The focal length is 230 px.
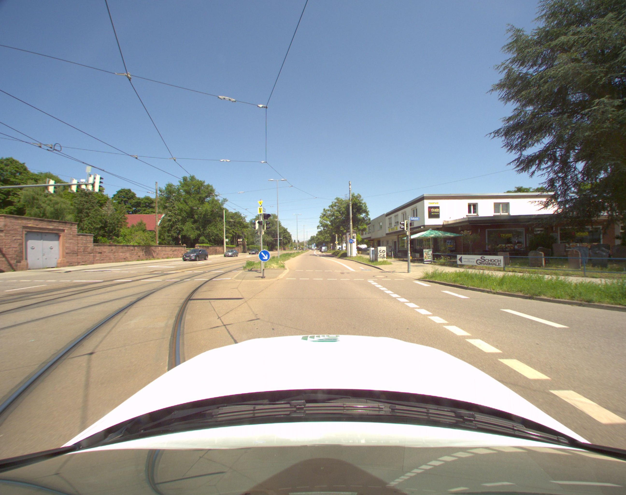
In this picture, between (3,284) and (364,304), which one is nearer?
(364,304)

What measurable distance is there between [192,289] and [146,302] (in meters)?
2.22

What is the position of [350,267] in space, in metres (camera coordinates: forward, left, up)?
(19.62, -2.77, -1.74)

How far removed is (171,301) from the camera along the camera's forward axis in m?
7.15

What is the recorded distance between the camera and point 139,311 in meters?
6.07

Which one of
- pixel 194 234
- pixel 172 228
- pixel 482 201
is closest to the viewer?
pixel 482 201

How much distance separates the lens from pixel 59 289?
1009cm

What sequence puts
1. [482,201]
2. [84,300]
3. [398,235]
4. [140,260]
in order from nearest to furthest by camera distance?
[84,300] < [482,201] < [140,260] < [398,235]

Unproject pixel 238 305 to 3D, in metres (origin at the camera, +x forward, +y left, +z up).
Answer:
(6.41, 2.17, -1.60)

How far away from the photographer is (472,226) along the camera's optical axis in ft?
73.6

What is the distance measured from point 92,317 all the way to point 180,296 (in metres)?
2.50

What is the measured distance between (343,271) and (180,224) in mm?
41323

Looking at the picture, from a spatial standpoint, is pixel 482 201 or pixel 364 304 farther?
pixel 482 201

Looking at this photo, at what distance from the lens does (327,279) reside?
39.5 ft

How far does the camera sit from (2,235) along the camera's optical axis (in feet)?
52.5

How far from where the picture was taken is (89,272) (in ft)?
60.6

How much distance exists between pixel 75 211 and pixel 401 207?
186 feet

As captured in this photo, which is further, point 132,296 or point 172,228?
point 172,228

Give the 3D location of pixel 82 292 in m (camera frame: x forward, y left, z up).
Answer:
(9.38, 9.39, -1.82)

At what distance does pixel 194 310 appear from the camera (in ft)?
19.7

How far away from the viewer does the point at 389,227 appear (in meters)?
37.0

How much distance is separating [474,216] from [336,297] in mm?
24442

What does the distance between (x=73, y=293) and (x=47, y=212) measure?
163 ft
